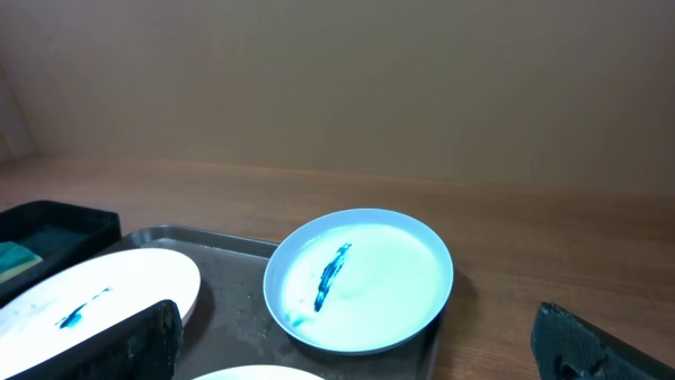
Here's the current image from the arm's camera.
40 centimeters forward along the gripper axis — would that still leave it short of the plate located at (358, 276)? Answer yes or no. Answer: no
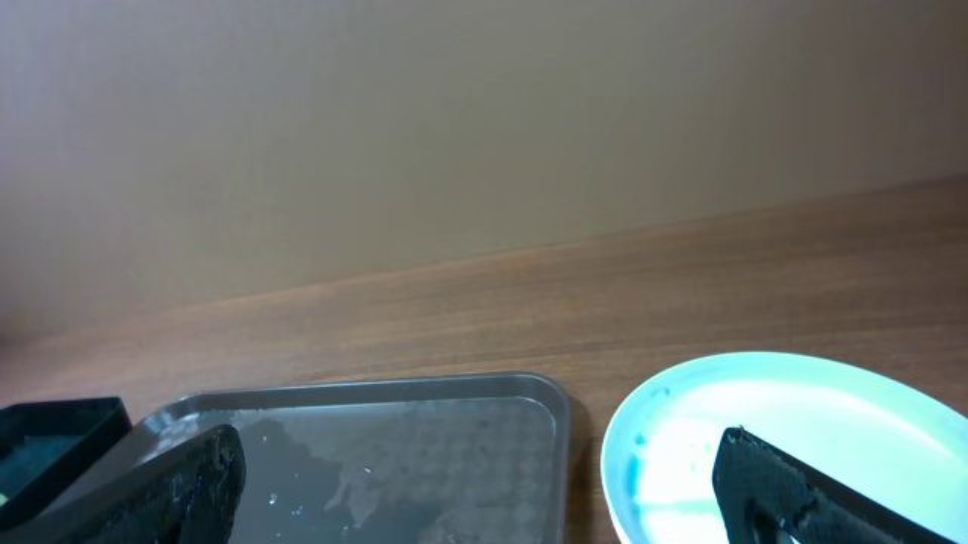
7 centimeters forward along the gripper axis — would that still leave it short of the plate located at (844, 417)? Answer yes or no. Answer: yes
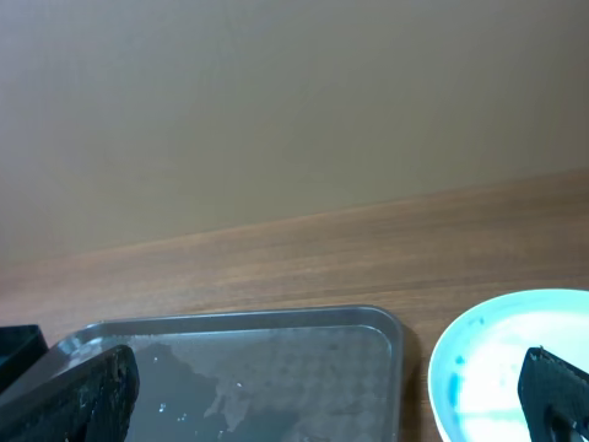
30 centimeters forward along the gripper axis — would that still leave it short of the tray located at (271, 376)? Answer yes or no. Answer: no
